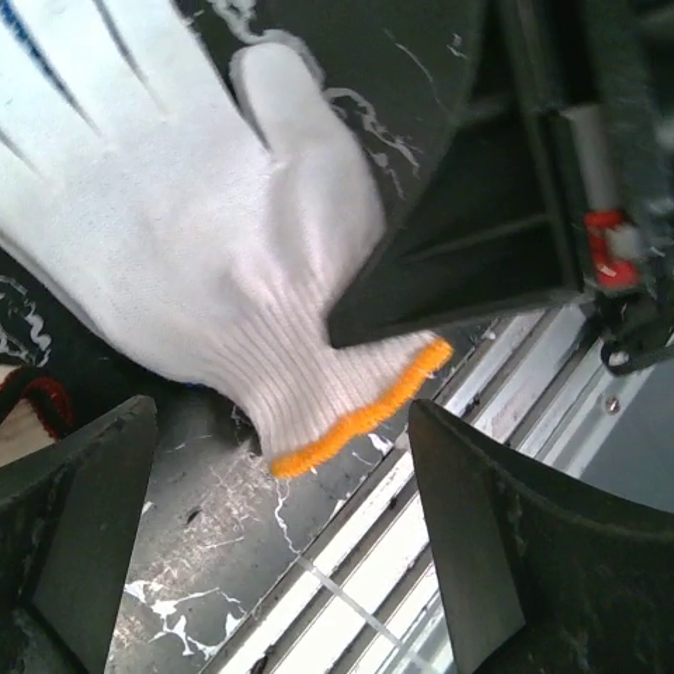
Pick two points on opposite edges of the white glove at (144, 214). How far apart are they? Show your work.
Actual span ≈ 14.3 cm
Opposite edges: (66, 305), (287, 49)
Span in the image = √((287 - 66)² + (305 - 49)²) = 338 px
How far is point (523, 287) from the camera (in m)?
0.16
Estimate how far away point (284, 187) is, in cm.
21.5
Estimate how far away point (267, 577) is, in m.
0.23
